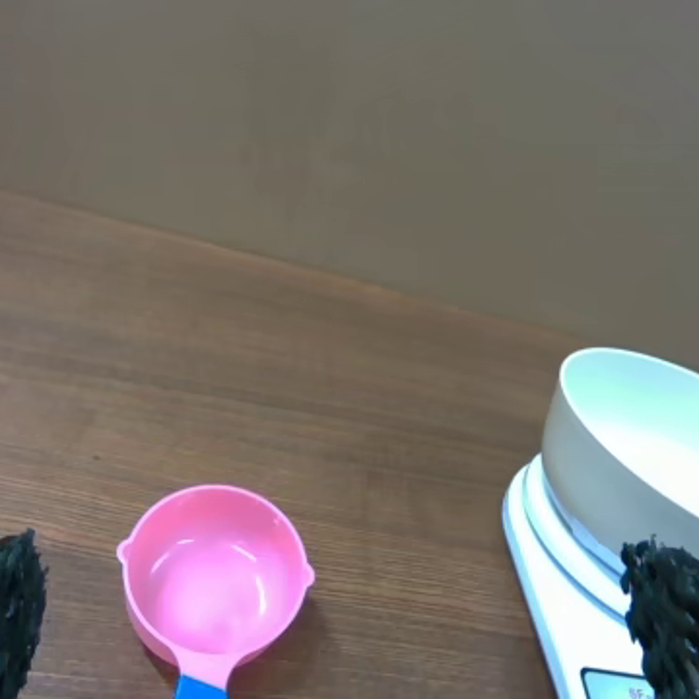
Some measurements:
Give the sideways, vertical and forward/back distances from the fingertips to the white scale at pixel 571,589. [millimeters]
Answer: 111 mm right, then 174 mm down, then 160 mm forward
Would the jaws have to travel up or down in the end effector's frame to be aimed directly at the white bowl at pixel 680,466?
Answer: Down
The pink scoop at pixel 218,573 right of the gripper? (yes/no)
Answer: No
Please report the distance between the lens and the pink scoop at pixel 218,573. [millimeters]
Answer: 278 mm
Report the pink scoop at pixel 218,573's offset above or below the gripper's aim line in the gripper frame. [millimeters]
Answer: 139 mm down
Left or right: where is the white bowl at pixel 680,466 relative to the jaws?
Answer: Right
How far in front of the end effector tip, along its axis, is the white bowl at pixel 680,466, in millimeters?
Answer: 251 mm
